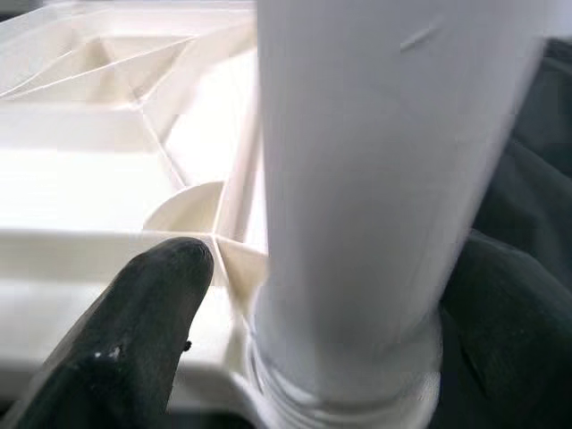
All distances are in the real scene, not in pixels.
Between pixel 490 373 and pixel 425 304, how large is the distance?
0.020 m

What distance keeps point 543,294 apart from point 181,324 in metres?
0.068

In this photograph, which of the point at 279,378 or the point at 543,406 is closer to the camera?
the point at 543,406

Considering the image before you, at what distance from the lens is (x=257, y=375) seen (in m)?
0.091

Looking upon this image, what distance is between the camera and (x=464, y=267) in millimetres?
77

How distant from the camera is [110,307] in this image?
63mm

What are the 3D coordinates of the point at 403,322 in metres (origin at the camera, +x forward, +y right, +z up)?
(0.067, 0.022, -0.021)

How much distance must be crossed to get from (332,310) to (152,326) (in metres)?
0.032

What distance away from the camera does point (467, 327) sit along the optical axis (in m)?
0.078

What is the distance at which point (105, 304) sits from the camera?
6.4cm

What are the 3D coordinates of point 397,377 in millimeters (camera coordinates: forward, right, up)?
(74, 23, -34)

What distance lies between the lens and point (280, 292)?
7.6cm

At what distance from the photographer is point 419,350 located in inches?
2.96

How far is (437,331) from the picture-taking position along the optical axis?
3.19 inches

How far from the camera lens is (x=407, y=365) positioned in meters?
0.074

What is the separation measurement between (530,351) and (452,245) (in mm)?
23

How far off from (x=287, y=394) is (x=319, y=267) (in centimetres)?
4.0

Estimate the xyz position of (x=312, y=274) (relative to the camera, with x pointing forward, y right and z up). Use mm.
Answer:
(65, 5, -12)

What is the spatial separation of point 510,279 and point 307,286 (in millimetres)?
39
